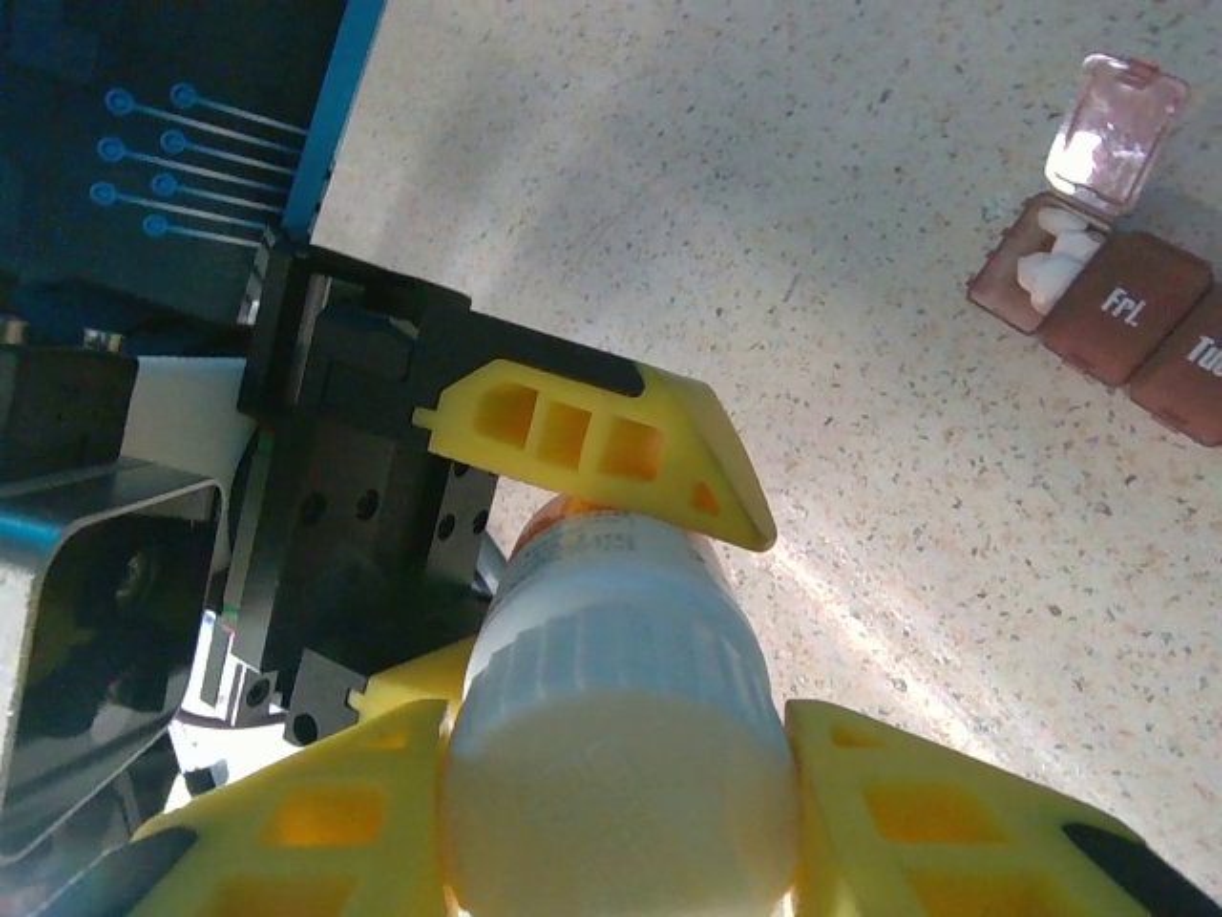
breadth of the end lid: 2.4 cm.
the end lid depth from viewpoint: 20.2 cm.
